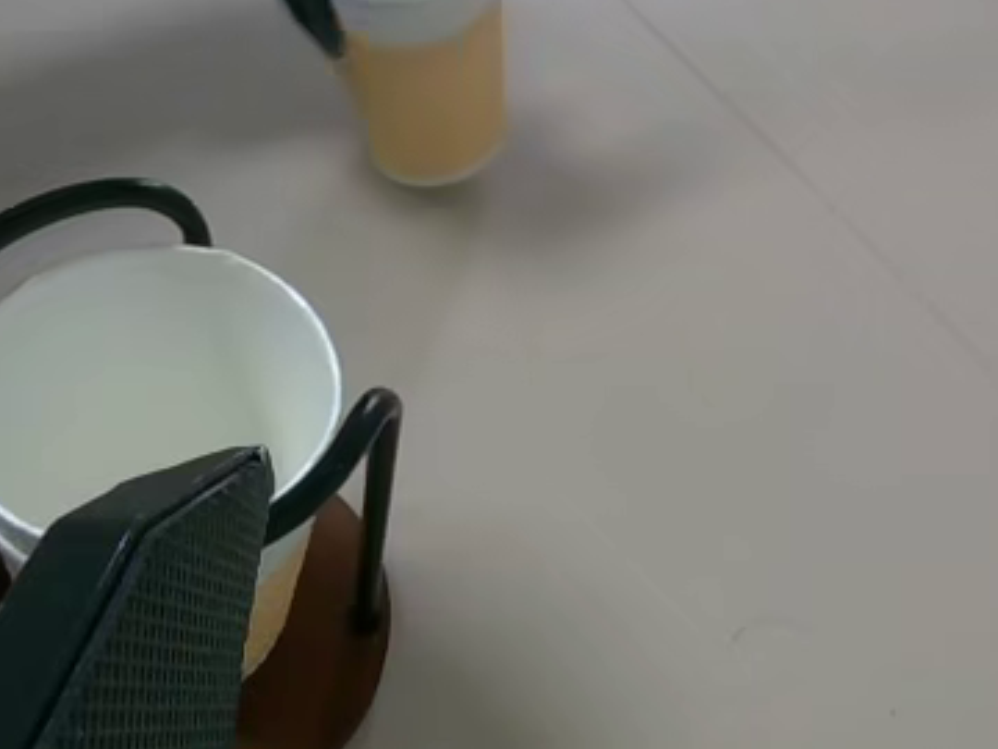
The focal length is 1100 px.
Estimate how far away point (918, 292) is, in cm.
43.9
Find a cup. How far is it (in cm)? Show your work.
Pixel: (419, 20)
Endpoints: (344, 38), (502, 31)
Span in the image = √((502 - 344)² + (38 - 31)²) = 158 px
Real span ≈ 5.4 cm
Depth = focal length · real span / span in the image = 1100 · 5.4 / 158 = 37.6 cm
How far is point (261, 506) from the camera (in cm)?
10.3
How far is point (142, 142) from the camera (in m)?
0.407
